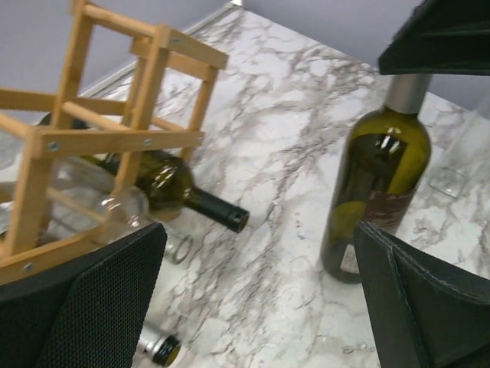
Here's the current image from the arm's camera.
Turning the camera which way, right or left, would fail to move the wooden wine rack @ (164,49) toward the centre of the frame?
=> right
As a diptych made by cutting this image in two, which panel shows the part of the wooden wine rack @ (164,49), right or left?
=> left
